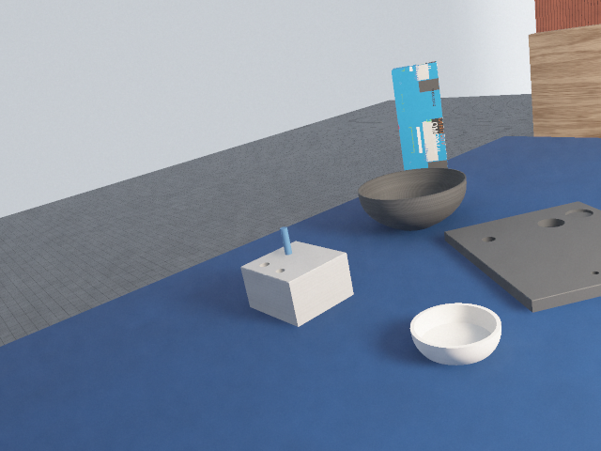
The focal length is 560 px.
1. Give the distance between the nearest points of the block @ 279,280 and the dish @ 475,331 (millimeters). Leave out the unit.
92
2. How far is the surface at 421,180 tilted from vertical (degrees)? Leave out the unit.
15
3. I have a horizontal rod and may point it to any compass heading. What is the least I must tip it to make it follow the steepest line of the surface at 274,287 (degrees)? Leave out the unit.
90
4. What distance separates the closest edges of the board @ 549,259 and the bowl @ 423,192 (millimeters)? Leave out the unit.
19
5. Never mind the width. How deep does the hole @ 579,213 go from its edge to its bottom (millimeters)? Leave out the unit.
3
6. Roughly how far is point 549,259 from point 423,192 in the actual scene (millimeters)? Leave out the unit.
226
